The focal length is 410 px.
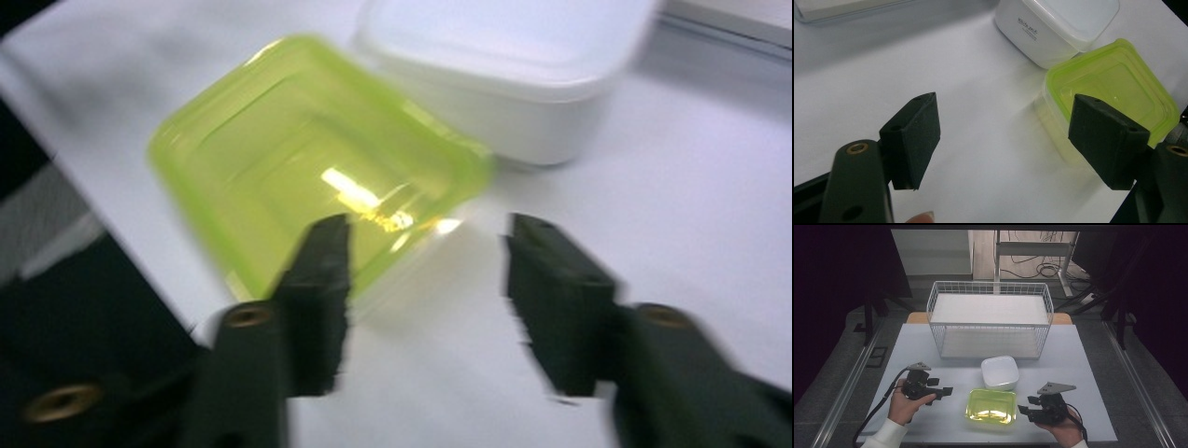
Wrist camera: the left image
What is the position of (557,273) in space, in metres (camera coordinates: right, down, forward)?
(0.030, 0.009, 0.075)

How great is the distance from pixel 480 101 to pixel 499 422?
5.42 inches

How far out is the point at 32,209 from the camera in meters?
1.004

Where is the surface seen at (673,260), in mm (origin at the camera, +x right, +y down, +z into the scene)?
(125, 17, 181)

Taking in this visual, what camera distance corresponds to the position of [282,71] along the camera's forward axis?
22.2cm

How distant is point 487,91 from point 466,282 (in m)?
0.088

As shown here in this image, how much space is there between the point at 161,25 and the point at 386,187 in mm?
277

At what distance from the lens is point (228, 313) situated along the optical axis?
7.1 centimetres

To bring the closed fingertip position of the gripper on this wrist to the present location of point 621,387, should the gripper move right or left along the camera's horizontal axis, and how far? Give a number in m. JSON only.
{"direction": "right", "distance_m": 0.029}

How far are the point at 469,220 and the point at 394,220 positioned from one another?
0.129 ft

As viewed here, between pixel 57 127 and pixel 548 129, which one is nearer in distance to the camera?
pixel 548 129

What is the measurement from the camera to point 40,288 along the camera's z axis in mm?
303

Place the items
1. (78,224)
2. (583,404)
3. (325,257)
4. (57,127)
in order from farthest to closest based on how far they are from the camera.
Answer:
(78,224), (57,127), (583,404), (325,257)

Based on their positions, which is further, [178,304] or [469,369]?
[178,304]

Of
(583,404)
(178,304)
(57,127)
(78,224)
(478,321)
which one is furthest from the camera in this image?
(78,224)

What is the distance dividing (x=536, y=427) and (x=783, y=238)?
137 millimetres

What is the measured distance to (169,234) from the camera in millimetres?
243

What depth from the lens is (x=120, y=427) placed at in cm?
5.4

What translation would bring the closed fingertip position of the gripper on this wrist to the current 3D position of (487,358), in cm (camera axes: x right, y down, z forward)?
(3.1, 5.3, 6.5)

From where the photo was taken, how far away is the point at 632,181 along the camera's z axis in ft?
0.663

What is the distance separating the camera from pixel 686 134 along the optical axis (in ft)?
0.681

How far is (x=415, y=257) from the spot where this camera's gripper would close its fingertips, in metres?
0.094

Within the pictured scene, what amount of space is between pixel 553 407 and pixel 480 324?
0.144ft

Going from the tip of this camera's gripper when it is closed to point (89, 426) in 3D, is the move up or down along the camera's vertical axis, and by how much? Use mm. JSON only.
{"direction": "down", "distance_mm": 20}

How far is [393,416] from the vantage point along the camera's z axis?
0.573ft

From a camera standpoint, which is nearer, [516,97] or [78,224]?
[516,97]

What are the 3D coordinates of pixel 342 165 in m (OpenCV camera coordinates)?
(-0.031, -0.035, 0.241)
